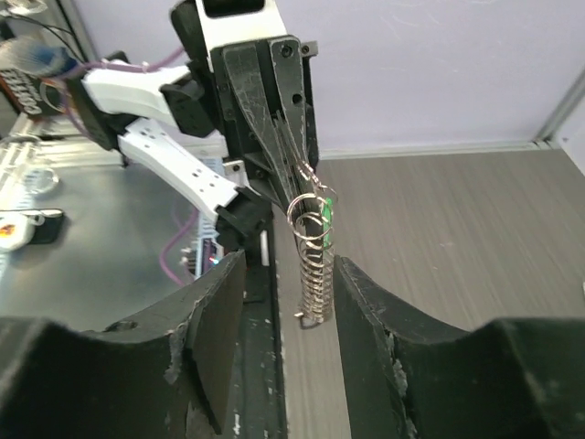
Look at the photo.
What's the straight distance from the spot at pixel x=413, y=244 over to the spot at pixel x=404, y=31 in millimeters?
=> 402
the depth at the spot at pixel x=220, y=202 in millimeters?
=> 531
Estimate the camera's range to the spot at pixel x=413, y=244. In millimeters, please.
=> 672
Need to know the nearer one: the spot at pixel x=24, y=109 or the spot at pixel x=117, y=273.
=> spot at pixel x=117, y=273
Looking at this photo, what's the depth of the spot at pixel x=404, y=31 in millimeters?
=> 669
What's the camera's distance to the spot at pixel x=508, y=391 in millimeters?
=> 36
